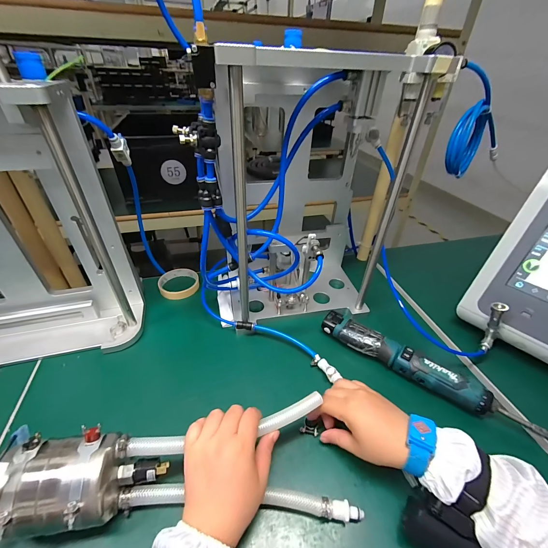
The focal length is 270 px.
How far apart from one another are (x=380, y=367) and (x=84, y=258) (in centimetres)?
52.3

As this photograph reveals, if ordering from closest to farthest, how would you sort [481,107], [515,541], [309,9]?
[515,541] < [481,107] < [309,9]

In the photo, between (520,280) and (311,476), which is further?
(520,280)

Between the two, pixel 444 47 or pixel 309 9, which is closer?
pixel 444 47

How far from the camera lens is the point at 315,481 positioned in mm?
337

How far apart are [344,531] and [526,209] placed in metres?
0.513

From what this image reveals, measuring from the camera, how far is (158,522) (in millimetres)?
303

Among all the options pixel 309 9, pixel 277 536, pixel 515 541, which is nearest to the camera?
pixel 515 541

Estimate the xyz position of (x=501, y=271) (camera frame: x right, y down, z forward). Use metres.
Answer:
(0.381, -0.004, 0.457)

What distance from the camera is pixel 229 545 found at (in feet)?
0.821

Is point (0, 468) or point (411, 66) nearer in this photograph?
point (0, 468)

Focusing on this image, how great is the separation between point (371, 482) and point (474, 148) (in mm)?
644

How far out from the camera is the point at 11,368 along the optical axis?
0.432 metres

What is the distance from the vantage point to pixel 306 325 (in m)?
0.520

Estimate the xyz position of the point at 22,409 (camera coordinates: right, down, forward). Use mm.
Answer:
(-359, 193, 389)

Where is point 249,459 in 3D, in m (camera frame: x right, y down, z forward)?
(-0.026, 0.190, 0.280)

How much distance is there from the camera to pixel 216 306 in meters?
0.550

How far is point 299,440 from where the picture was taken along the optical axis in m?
0.370

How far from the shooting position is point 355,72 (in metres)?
0.350

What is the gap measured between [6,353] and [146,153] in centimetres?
77.0

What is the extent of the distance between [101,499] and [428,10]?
746 millimetres

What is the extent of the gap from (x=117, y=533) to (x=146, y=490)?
0.045 meters

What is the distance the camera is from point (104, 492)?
0.877 feet
